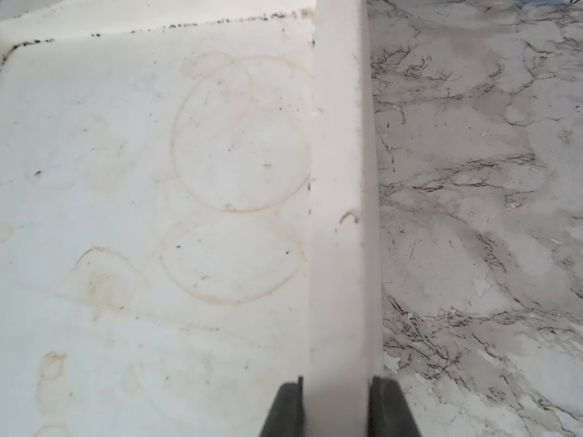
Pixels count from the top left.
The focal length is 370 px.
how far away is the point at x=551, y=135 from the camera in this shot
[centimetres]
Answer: 34.2 centimetres.
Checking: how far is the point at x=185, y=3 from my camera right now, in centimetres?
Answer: The camera is 14.1 centimetres from the point at x=185, y=3.
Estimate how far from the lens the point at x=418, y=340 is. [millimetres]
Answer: Estimated at 331 millimetres.
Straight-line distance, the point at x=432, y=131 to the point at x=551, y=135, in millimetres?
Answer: ~114 millimetres
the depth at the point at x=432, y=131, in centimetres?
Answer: That's 37.4 centimetres.
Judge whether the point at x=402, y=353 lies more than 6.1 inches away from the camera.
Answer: Yep
